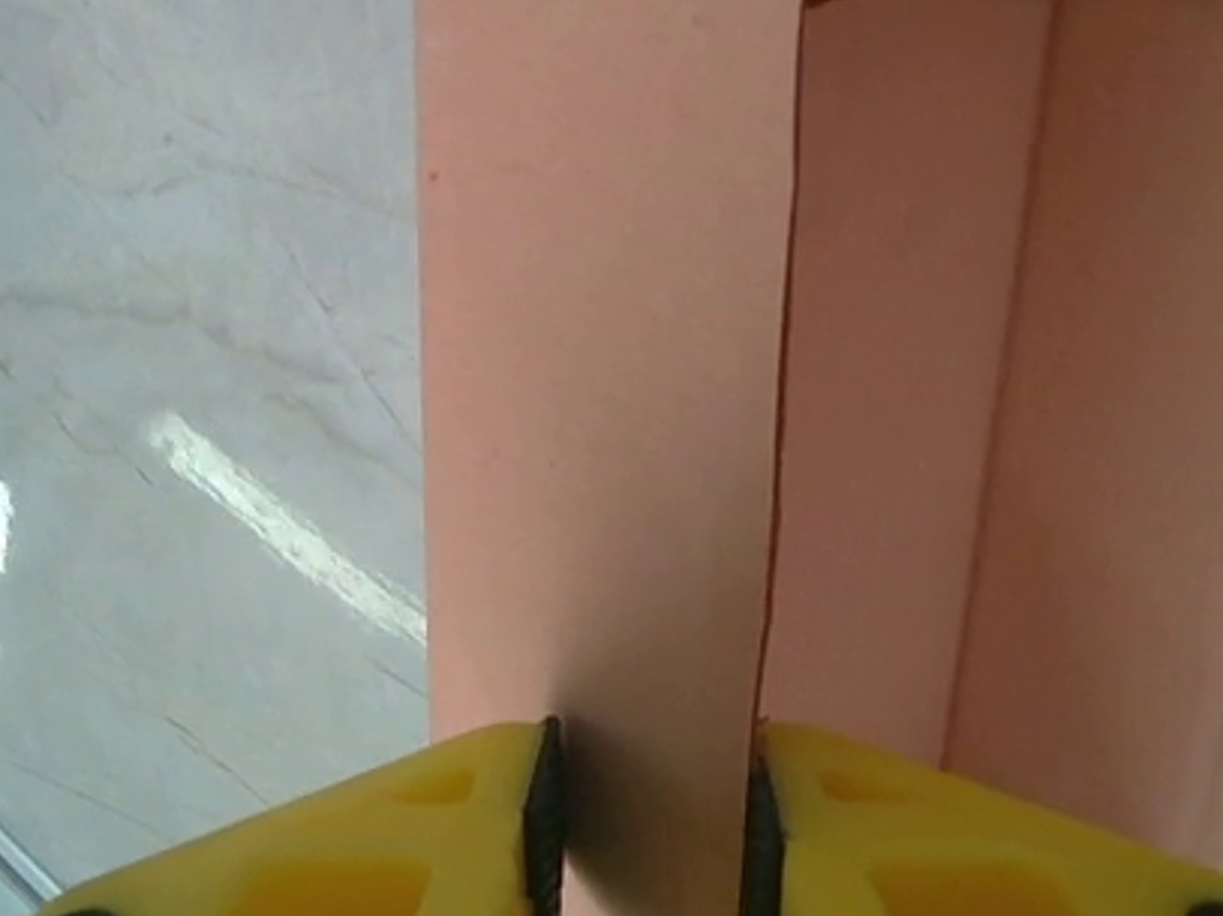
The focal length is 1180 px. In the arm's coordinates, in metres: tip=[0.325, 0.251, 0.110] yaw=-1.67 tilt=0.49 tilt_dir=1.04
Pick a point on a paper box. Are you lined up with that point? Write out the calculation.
Paper box: pixel (1014, 337)
Going straight down, the gripper lands at: (648, 785)
Offset right in the picture ≈ 0.012 m
Offset up in the picture ≈ 0.014 m
Picture right, in the arm's axes = (cos(yaw), sin(yaw)) = (cos(-1.67), sin(-1.67)) = (-0.099, -0.995)
Picture up, in the arm's axes = (-sin(yaw), cos(yaw)) = (0.995, -0.099)
Move = offset right × picture right + offset up × picture up = 0.012 × (-0.099, -0.995) + 0.014 × (0.995, -0.099) = (0.013, -0.013) m
New position = tip + move = (0.325, 0.251) + (0.013, -0.013) = (0.338, 0.238) m
Distance to move = √(0.013² + (-0.013)²) = 0.018 m
Lined up (within 0.02 m)? 0.018 < 0.02, so yes
